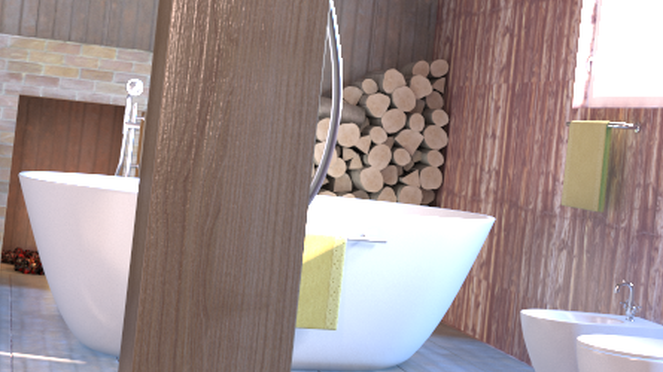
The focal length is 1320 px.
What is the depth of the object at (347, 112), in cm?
741.6
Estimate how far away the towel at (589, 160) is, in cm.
540.0
